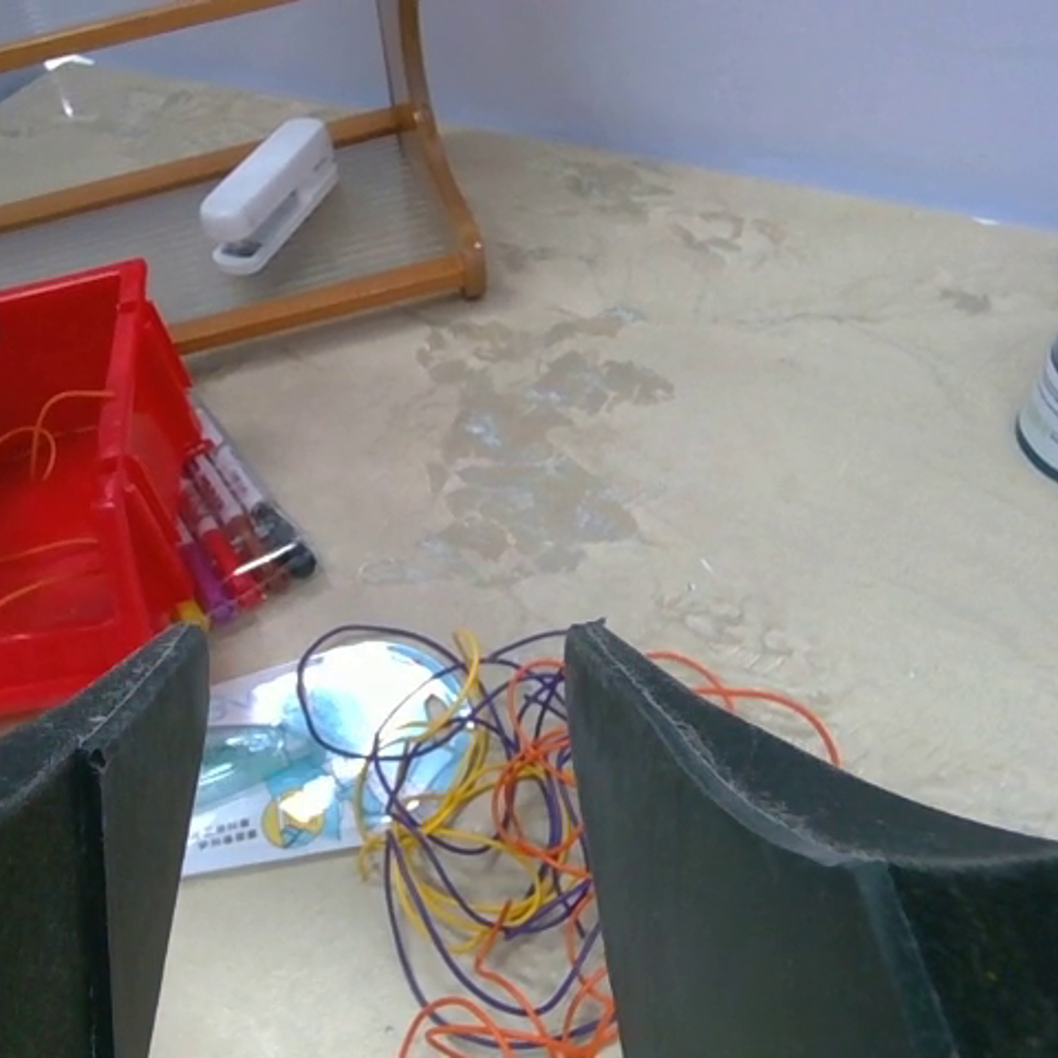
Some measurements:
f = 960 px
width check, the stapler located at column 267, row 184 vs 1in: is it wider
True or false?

True.

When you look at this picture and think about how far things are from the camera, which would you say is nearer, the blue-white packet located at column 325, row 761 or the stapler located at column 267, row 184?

It looks like the blue-white packet is nearer.

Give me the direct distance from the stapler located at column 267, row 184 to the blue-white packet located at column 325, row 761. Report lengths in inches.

Looks like 12.3in.

